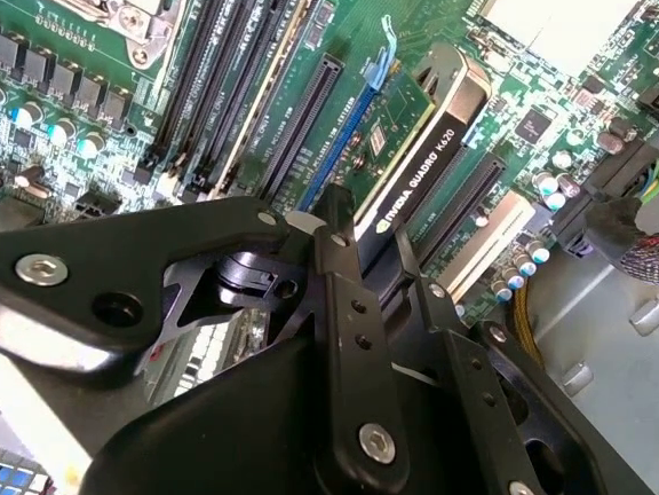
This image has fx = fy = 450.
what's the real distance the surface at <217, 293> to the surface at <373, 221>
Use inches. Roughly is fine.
2 inches
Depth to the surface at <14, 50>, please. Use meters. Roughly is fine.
0.17 meters
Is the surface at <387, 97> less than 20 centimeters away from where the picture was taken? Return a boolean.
True
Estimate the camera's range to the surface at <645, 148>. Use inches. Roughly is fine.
7 inches
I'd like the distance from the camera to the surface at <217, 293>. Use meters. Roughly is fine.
0.10 meters
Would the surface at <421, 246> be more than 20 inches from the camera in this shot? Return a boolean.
False
